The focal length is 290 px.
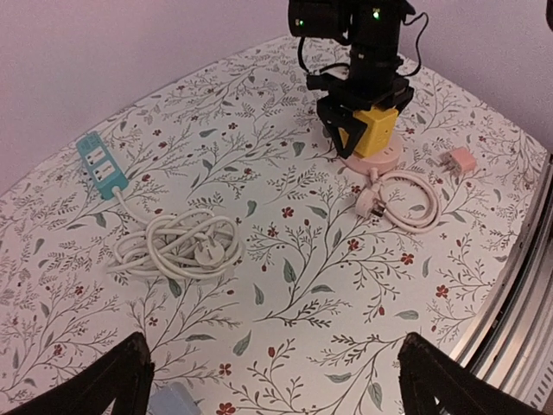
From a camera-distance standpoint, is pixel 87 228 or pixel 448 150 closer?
pixel 87 228

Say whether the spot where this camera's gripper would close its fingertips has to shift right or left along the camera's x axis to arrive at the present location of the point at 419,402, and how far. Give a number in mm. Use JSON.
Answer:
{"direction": "right", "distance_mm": 48}

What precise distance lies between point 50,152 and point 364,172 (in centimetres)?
60.5

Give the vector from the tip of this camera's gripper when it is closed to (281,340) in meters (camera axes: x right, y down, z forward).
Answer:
(0.008, 0.097, 0.205)

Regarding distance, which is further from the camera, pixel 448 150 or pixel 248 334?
pixel 448 150

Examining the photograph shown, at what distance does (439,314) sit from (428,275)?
0.171 ft

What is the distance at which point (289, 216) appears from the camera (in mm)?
387

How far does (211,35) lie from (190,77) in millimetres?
109

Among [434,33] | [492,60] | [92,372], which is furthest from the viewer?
[434,33]

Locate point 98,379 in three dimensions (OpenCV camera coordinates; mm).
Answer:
(-48, 48, 60)

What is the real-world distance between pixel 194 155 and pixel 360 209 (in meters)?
0.272

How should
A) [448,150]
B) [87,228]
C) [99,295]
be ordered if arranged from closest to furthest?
1. [99,295]
2. [87,228]
3. [448,150]

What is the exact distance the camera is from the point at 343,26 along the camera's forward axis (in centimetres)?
28.2

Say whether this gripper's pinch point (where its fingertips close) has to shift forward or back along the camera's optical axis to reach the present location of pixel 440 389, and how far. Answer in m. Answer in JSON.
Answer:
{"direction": "back", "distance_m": 0.029}

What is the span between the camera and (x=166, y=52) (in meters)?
0.540

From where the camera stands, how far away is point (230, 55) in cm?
65.3

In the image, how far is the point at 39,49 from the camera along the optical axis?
1.149 feet

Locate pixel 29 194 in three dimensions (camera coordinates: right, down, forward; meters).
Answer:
(-0.473, -0.015, 0.436)

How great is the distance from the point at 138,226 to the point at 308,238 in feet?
0.779

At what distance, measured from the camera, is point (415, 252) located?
34.8 centimetres

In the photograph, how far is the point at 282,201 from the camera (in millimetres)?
401

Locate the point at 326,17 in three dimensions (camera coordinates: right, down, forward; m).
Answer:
(0.057, -0.201, 0.274)

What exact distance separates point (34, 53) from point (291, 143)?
0.488 meters

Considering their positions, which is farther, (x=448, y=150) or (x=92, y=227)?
(x=448, y=150)

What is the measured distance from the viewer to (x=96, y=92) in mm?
489

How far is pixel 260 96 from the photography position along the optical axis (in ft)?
1.784

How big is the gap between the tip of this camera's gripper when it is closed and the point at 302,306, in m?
0.237
